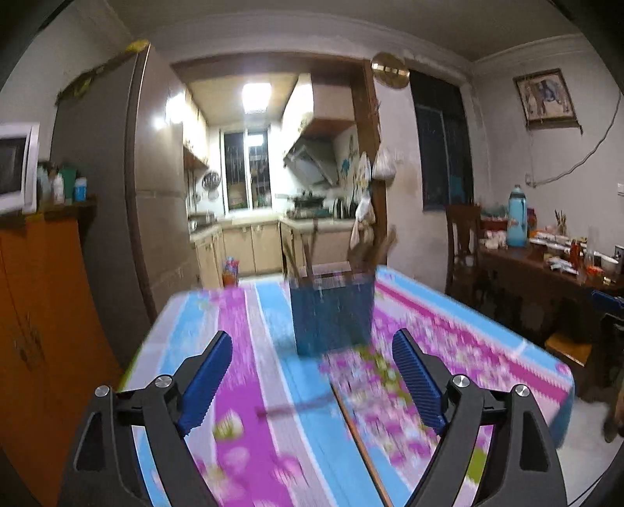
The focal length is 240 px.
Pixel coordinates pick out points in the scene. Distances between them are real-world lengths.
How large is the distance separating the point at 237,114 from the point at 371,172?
7.745ft

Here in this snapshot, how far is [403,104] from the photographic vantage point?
1.479m

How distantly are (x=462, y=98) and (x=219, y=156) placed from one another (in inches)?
132.73

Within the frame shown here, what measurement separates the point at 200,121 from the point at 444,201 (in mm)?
2946

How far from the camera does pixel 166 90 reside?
2.540 feet

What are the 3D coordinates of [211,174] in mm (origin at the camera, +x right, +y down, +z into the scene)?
(-1489, -1364, 3189)

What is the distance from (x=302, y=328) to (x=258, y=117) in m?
3.558

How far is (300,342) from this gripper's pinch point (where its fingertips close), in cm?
29.4

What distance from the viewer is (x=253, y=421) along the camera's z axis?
0.268m

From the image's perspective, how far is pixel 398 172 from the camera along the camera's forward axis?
5.234 ft

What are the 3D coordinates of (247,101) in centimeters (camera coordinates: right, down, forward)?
(-80.0, -204.0, 240.9)

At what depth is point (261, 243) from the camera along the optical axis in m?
3.212

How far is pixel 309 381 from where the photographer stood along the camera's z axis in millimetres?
348

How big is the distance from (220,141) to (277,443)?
3870 mm

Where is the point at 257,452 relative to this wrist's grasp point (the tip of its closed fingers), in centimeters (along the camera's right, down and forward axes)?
(-6.4, 18.8, 8.8)

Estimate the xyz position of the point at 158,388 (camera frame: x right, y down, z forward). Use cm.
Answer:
(-5.4, 4.3, 6.4)

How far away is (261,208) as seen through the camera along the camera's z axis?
3665 mm

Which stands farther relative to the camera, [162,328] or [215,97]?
[215,97]

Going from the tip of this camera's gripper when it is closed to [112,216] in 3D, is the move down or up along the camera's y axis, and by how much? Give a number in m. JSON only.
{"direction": "up", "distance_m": 0.224}

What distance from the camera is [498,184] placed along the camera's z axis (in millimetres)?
1766

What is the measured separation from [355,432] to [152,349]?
43.8cm

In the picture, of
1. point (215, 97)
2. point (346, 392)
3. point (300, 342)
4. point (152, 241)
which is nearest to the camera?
point (346, 392)

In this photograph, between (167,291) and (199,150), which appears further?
(199,150)

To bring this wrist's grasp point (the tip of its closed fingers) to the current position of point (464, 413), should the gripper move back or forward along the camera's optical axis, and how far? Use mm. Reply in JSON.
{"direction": "back", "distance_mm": 77}

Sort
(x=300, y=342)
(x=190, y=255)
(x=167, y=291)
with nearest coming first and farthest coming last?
(x=300, y=342) < (x=167, y=291) < (x=190, y=255)

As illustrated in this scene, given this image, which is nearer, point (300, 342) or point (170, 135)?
point (300, 342)

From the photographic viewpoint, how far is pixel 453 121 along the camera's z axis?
173.3cm
